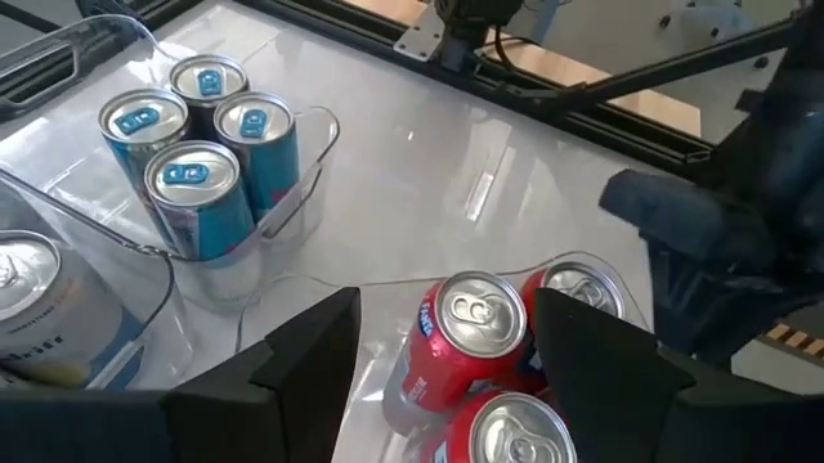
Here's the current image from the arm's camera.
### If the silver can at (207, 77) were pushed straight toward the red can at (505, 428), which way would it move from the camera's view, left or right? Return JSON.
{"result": "right"}

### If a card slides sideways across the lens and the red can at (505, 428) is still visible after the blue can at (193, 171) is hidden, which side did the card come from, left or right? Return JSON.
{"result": "left"}

